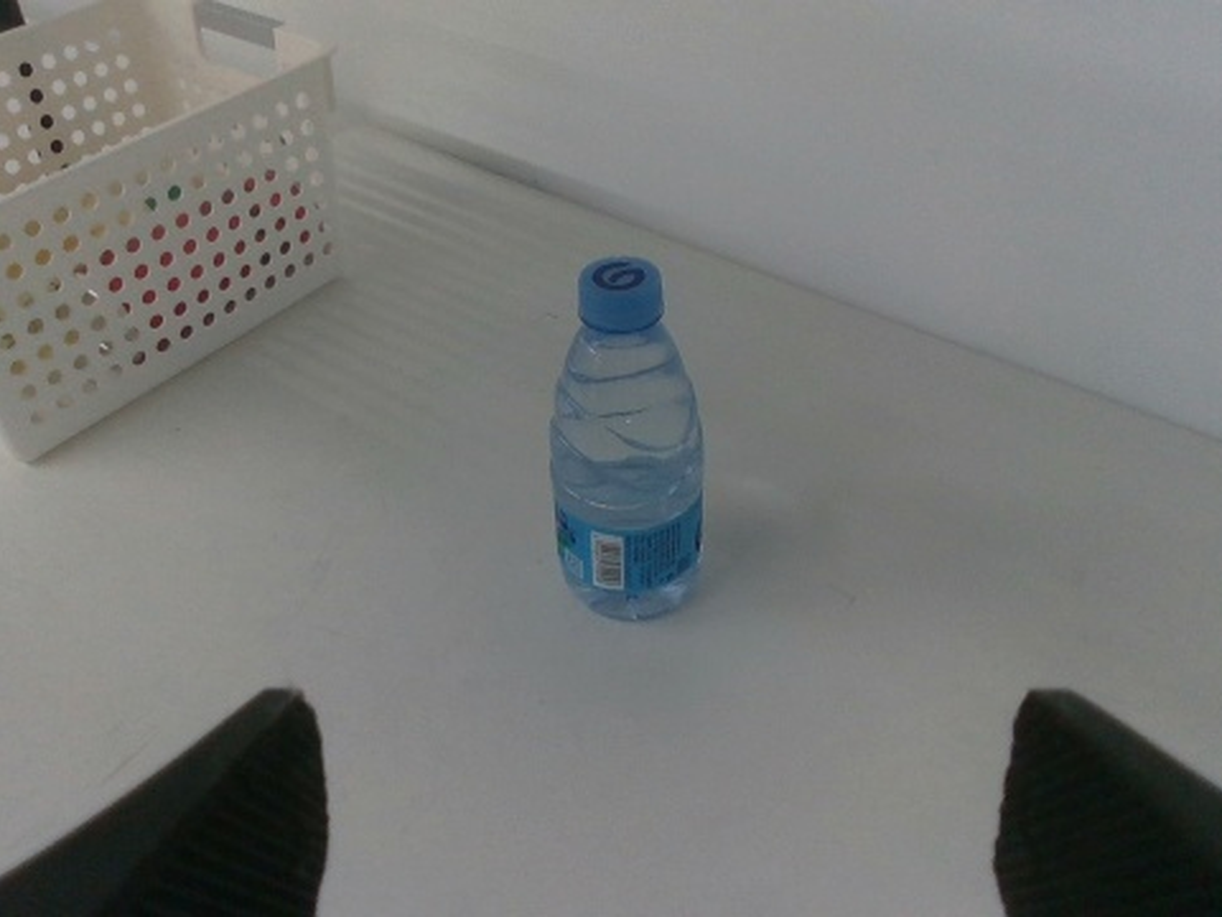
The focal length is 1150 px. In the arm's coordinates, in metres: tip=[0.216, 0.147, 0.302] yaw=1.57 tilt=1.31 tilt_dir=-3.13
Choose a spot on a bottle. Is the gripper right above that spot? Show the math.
Bottle: at (627, 436)
Where the gripper would land: below the picture
Offset right in the picture ≈ -0.005 m
Offset up in the picture ≈ 0.290 m
Picture right, in the arm's axes = (cos(yaw), sin(yaw)) = (cos(1.57), sin(1.57)) = (0.001, 1.000)
Picture up, in the arm's axes = (-sin(yaw), cos(yaw)) = (-1.000, 0.001)
Move = offset right × picture right + offset up × picture up = -0.005 × (0.001, 1.000) + 0.290 × (-1.000, 0.001) = (-0.290, -0.005) m
Goal = tip + move = (0.216, 0.147) + (-0.290, -0.005) = (-0.074, 0.142) m
Distance to move = √((-0.290)² + (-0.005)²) = 0.290 m
Lined up (within 0.02 m)? 0.290 ≥ 0.02, so no
